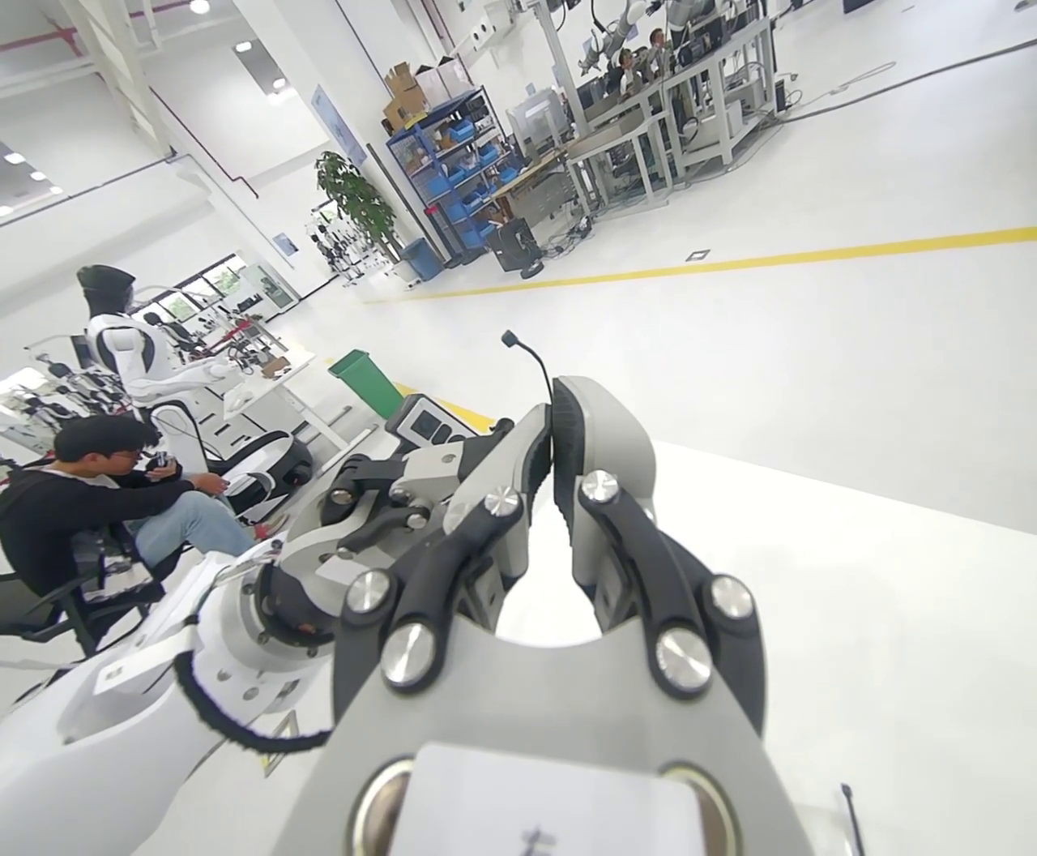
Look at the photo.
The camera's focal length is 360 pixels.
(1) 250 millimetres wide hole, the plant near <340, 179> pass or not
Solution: no
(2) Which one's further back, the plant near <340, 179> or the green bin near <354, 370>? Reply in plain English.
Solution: Between the plant near <340, 179> and the green bin near <354, 370>, the more distant from the lens is the plant.
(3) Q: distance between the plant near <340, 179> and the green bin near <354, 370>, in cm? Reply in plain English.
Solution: The plant near <340, 179> and the green bin near <354, 370> are 387.0 centimetres apart.
